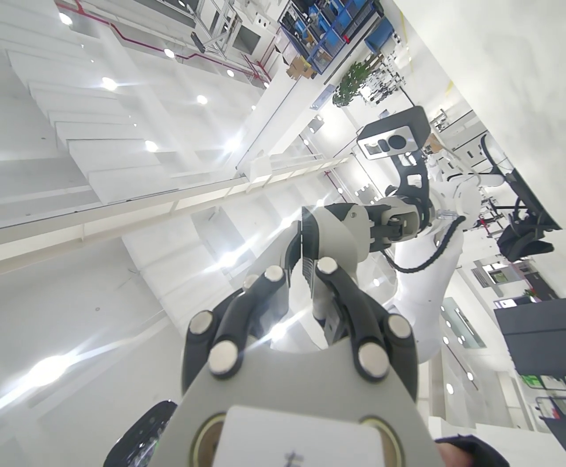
**Is the surface at (143, 189) or the surface at (478, 136) the nearer one?**
the surface at (478, 136)

**whats closer to the camera the surface at (531, 177) or the surface at (88, 88)**
the surface at (531, 177)

**From where the camera stands, is the surface at (93, 413) or the surface at (511, 401) closer?**
the surface at (93, 413)

**Where along the depth axis is the surface at (245, 226), counting from the camera in meters?**
5.43 m

